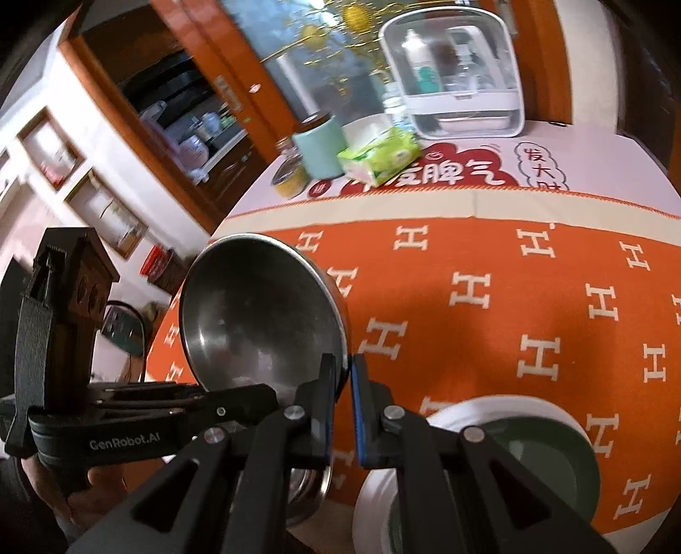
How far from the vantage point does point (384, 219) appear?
387 mm

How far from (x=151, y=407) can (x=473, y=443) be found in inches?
5.25

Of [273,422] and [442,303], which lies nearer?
[273,422]

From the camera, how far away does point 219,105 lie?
1663mm

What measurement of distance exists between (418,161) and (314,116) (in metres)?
0.23

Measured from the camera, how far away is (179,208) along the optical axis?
124.6 cm

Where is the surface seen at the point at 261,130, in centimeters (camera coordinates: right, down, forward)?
(-27.7, -56.4, 74.3)

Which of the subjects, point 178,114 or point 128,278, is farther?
point 178,114

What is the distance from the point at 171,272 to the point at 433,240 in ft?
4.65

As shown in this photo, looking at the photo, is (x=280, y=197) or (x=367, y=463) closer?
(x=367, y=463)

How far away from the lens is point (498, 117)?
360 millimetres

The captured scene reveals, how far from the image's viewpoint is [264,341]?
0.17 meters

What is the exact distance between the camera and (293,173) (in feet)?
1.71

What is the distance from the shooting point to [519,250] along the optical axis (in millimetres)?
265

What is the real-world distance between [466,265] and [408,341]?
0.388 feet

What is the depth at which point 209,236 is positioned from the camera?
1.36 metres

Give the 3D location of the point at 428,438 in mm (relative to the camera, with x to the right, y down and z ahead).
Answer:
(26, 44, 67)

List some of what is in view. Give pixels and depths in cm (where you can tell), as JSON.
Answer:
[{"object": "dark green bowl", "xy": [549, 460]}, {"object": "white plate", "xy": [468, 413], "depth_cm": 18.7}]
